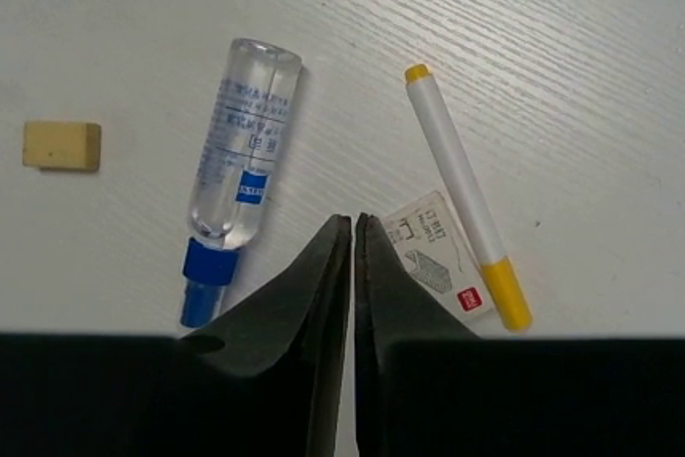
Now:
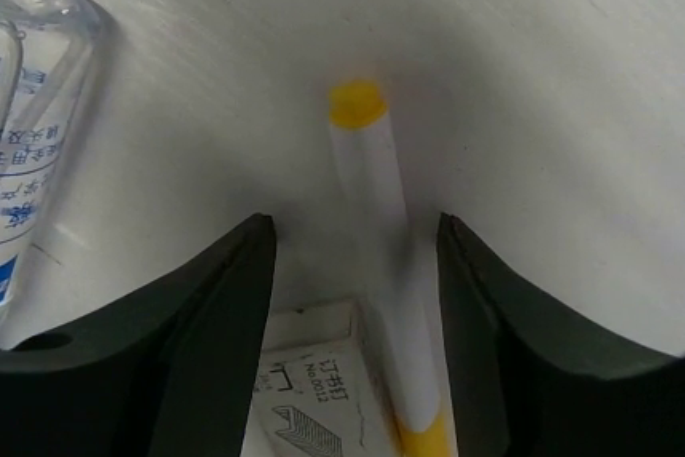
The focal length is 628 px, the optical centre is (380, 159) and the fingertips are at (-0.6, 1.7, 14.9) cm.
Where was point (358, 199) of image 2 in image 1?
[424, 117]
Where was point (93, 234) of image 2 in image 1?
[296, 185]
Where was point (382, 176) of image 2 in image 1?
[433, 104]
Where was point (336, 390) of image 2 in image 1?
[438, 231]
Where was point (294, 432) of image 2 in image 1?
[420, 271]
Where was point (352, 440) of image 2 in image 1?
[454, 267]
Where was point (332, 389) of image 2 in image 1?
[436, 230]
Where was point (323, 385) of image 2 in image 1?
[430, 229]
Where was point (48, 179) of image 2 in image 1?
[282, 134]
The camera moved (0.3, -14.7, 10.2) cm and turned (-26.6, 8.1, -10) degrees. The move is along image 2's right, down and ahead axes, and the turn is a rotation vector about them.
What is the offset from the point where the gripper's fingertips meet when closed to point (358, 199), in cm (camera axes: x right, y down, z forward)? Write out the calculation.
Match in image 1: (424, 117)
Lens distortion: small
With the camera's turn undone = (424, 117) rotated by (26.6, -8.1, 10) degrees = (370, -207)
Parallax in y = -207 - 199 = -406 px
Pixels from centre = -207 - 159 = -366 px
Depth = (focal length × move down - pixels from centre × move ahead) / parallax = (628 × (-14.7) - (-366) × 10.2) / (-406) = (-9231.6 - (-3733.2)) / (-406) = -5498.4 / (-406) = 13.5 cm
Right of the camera = (x - centre x) × depth / focal length = (358 - 380) × 13.5 / 628 = -0.5 cm
Down from the camera = (y - centre y) × depth / focal length = (199 - 159) × 13.5 / 628 = 0.9 cm
Offset = (right, down, depth) - fingertips = (-0.5, 0.9, 13.5) - (-0.6, 1.7, 14.9) = (0.1, -0.8, -1.4) cm
Would closing now pinch that exact spot? maybe
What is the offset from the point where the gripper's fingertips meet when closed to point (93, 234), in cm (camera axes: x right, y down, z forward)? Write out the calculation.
Match in image 1: (296, 185)
Lens distortion: small
With the camera's turn undone = (296, 185) rotated by (26.6, -8.1, 10) degrees = (213, -154)
Parallax in y = -154 - 234 = -388 px
Pixels from centre = -154 - 159 = -313 px
Depth = (focal length × move down - pixels from centre × move ahead) / parallax = (628 × (-14.7) - (-313) × 10.2) / (-388) = (-9231.6 - (-3192.6)) / (-388) = -6039 / (-388) = 15.6 cm
Right of the camera = (x - centre x) × depth / focal length = (93 - 380) × 15.6 / 628 = -7.1 cm
Down from the camera = (y - centre y) × depth / focal length = (234 - 159) × 15.6 / 628 = 1.9 cm
Offset = (right, down, depth) - fingertips = (-7.1, 1.9, 15.6) - (-0.6, 1.7, 14.9) = (-6.5, 0.2, 0.7) cm
Would closing now pinch that exact spot? no
